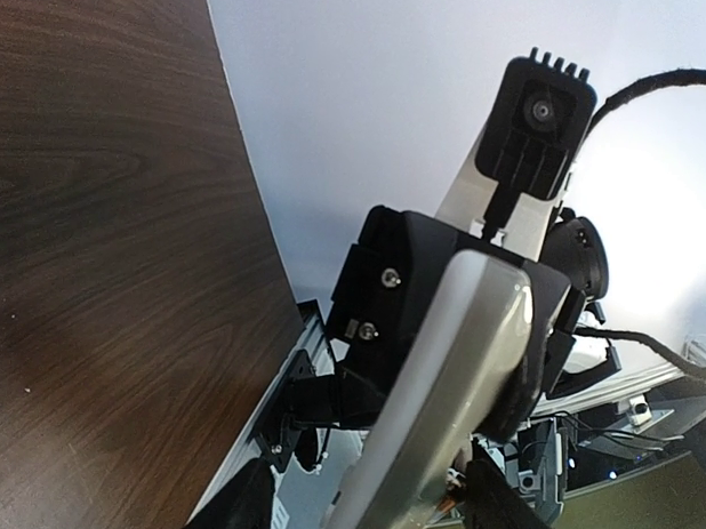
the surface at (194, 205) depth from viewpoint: 0.381 m.
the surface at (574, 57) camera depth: 0.496 m.
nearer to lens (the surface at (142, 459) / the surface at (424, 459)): The surface at (424, 459).
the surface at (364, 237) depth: 0.157 m.
